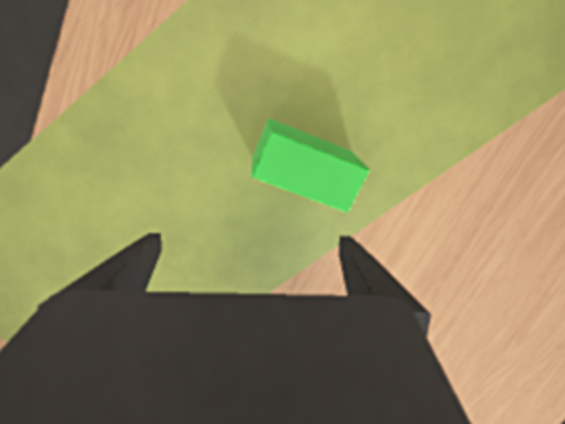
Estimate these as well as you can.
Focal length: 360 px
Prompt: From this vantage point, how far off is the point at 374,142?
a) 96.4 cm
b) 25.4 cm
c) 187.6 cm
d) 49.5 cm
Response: b

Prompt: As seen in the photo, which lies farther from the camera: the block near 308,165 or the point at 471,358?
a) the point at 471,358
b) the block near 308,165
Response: a

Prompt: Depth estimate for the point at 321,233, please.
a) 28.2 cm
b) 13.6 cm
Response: a

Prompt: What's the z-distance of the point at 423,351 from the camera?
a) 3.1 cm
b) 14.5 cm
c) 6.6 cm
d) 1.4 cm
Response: c

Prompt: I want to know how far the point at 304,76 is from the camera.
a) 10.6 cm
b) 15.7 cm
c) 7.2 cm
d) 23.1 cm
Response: d

